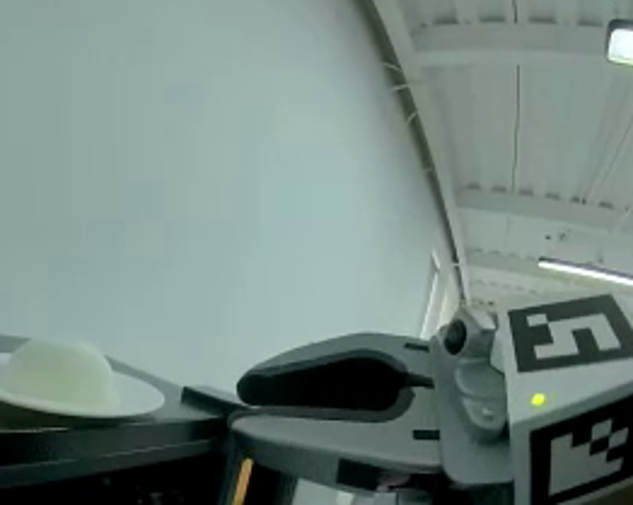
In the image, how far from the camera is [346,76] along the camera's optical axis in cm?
165.9

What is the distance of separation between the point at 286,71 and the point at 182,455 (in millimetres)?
1291

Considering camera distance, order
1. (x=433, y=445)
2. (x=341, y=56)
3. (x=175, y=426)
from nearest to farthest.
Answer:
(x=433, y=445), (x=175, y=426), (x=341, y=56)

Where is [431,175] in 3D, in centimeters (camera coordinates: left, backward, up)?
(-96.3, -314.6, 66.1)

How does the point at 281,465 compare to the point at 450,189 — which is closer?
the point at 281,465

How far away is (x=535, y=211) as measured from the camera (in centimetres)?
326.5

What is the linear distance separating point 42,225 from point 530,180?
11.348ft

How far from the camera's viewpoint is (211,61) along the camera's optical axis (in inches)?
37.62

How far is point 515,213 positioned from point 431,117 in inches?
57.73

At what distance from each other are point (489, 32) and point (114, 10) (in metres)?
1.829

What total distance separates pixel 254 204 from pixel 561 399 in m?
1.106

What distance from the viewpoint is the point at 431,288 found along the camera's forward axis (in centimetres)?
364.5

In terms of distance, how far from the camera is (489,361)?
0.171 m

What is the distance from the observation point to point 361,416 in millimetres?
162

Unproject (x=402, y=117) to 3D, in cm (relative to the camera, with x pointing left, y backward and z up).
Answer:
(-55.0, -236.7, 86.4)

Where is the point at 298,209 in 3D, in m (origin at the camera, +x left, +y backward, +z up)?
(0.066, -1.395, 0.164)

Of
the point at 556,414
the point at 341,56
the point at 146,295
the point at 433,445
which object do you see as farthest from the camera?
the point at 341,56

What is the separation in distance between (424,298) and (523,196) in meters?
1.318

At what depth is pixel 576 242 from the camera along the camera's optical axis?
3.684 metres

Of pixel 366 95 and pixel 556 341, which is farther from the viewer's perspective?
pixel 366 95

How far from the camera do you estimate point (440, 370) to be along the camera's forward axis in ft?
0.604

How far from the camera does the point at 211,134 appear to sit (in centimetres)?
98.0

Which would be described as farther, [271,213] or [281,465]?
[271,213]
